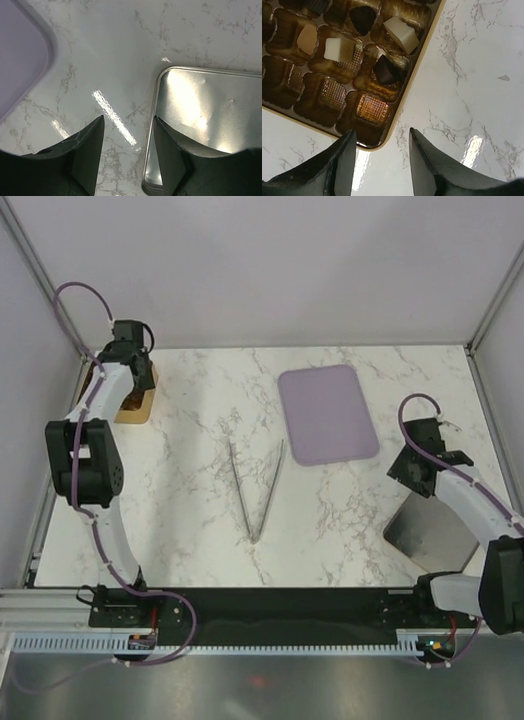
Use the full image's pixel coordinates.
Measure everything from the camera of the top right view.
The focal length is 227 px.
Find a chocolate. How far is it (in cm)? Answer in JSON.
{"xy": [338, 48], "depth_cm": 20.3}
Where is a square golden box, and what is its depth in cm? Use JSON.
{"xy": [369, 108], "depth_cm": 24.3}
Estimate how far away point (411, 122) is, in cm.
25.0
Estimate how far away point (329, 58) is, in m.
0.207
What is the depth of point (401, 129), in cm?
25.2
